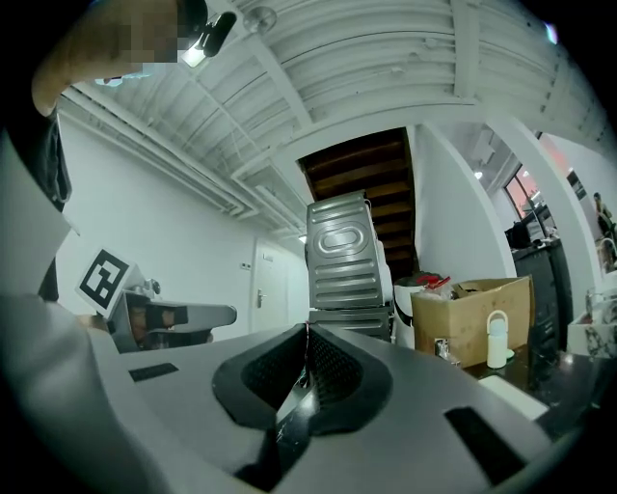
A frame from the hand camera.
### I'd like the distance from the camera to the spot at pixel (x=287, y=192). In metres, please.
Measured from the camera, the spot at pixel (x=287, y=192) is 2.165 metres away.

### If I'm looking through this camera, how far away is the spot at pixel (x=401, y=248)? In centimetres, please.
The spot at pixel (x=401, y=248) lies at roughly 214.0 centimetres from the camera.

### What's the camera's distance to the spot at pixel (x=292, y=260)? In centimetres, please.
The spot at pixel (x=292, y=260) appears at a camera distance of 352.1 centimetres.

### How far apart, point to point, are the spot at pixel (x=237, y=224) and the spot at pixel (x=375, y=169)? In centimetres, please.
A straight line from the spot at pixel (x=237, y=224) to the spot at pixel (x=375, y=169) would be 213.6 centimetres long.

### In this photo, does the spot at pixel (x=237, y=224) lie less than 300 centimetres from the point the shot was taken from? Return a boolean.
True

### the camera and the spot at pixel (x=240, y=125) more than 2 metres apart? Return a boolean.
False

